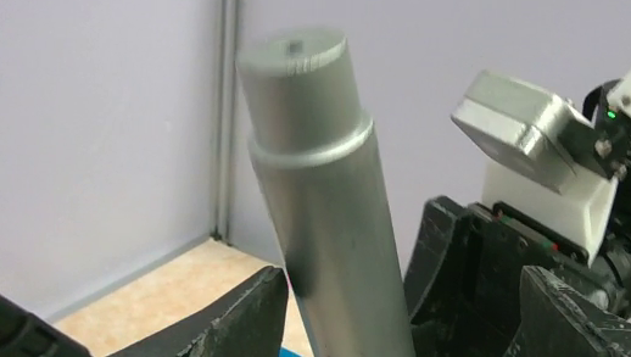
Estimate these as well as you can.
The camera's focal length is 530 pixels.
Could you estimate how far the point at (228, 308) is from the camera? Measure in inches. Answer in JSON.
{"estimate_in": 4.4}
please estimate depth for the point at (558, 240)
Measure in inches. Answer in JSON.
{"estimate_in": 7.7}
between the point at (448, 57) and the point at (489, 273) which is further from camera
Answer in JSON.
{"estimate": "point at (448, 57)"}
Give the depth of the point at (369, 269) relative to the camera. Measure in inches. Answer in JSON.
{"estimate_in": 5.1}
